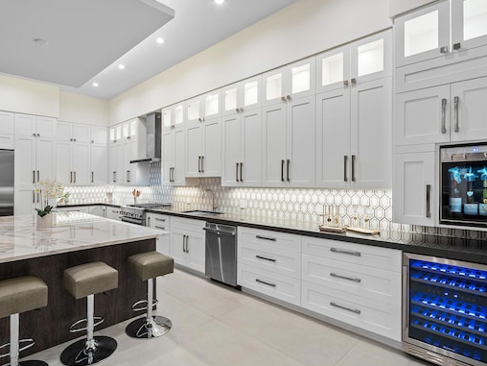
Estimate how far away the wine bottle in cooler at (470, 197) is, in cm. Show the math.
Endpoints: (470, 166), (470, 215)
Actual size ≈ 35.9 cm
Apparent size = 215 - 166 = 49 px
Focal length ≈ 290 px
Distance from the camera = focal length · actual size / apparent size = 290 · 35.9 / 49 = 212.5 cm
